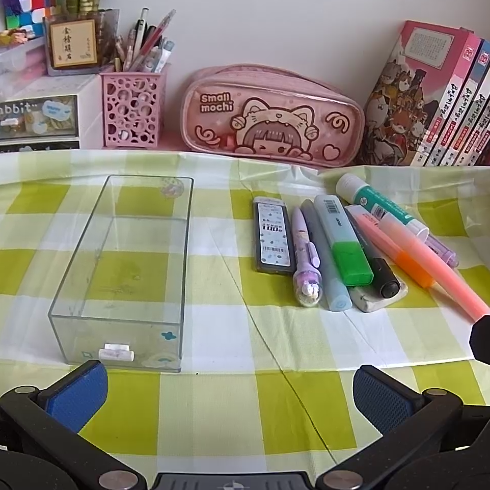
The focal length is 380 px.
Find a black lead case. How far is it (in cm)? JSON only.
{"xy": [273, 235], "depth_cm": 32.3}
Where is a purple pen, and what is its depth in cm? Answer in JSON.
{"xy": [306, 263], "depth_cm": 28.4}
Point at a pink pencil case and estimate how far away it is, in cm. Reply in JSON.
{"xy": [272, 112], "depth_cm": 40.7}
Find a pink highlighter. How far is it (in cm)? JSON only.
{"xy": [428, 263], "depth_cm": 29.6}
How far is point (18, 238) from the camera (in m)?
0.29
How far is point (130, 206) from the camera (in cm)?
34.6
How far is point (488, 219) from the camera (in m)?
0.38
